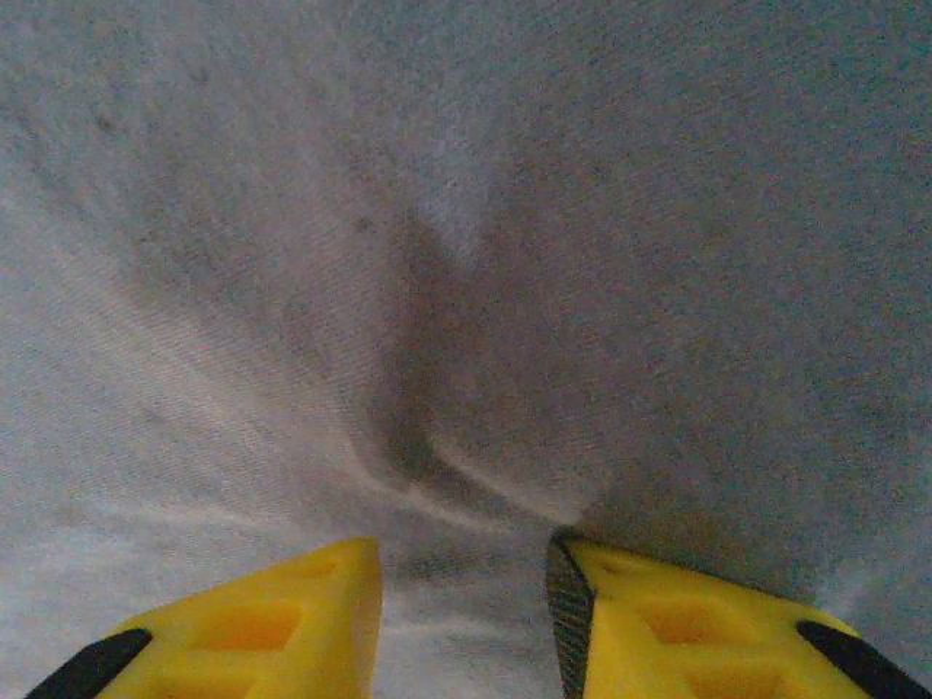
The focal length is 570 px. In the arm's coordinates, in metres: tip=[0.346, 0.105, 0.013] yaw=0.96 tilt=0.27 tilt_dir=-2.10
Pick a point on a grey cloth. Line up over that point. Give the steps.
Grey cloth: pixel (444, 280)
Where the gripper would land: (473, 552)
Error right in the image ≈ -0.003 m
Error up in the image ≈ 0.048 m
Image right, in the arm's axes = (cos(yaw), sin(yaw)) = (cos(0.96), sin(0.96)) = (0.574, 0.819)
Image up, in the arm's axes = (-sin(yaw), cos(yaw)) = (-0.819, 0.574)
Move = error right × image right + error up × image up = -0.003 × (0.574, 0.819) + 0.048 × (-0.819, 0.574) = (-0.041, 0.025) m
Goal = tip + move = (0.346, 0.105) + (-0.041, 0.025) = (0.305, 0.130) m
Length of the move = √((-0.041)² + 0.025²) = 0.048 m
Lined up already (within 0.02 m)? 0.048 ≥ 0.02, so no
